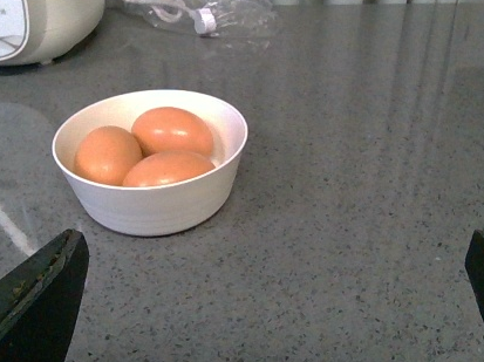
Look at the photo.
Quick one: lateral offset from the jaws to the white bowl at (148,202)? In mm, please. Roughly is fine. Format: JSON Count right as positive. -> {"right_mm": -52}
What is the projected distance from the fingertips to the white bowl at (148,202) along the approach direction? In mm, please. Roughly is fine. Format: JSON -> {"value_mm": 121}
